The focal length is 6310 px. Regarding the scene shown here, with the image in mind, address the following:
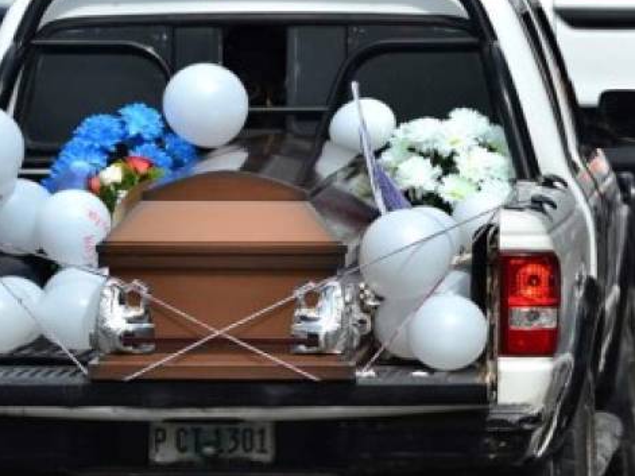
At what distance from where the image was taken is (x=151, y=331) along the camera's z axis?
48.4ft

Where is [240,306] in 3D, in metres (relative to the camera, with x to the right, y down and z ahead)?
(-0.18, 0.16, 14.79)

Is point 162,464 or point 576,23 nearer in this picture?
point 162,464

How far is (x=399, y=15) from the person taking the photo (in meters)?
16.8

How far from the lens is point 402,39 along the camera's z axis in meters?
16.8

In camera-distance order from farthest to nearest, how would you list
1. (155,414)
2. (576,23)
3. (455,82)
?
(576,23)
(455,82)
(155,414)

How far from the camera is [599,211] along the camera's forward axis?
17445 mm

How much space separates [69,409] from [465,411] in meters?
0.93

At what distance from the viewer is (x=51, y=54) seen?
17432mm

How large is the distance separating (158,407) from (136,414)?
76 mm

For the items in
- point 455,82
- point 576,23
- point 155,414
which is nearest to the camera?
point 155,414

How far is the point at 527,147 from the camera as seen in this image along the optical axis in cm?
1656

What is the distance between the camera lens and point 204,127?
1630cm

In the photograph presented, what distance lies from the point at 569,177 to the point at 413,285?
1930mm

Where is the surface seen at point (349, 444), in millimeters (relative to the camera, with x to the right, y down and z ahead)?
(76, 484, 14796)

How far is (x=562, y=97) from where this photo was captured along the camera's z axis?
717 inches

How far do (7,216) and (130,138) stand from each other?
614 millimetres

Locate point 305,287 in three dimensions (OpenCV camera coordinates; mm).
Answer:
(-28, 117, 14759)

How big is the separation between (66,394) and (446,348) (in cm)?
89

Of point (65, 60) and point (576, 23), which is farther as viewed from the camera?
point (576, 23)

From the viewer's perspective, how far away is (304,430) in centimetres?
1486

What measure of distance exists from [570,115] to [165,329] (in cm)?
372
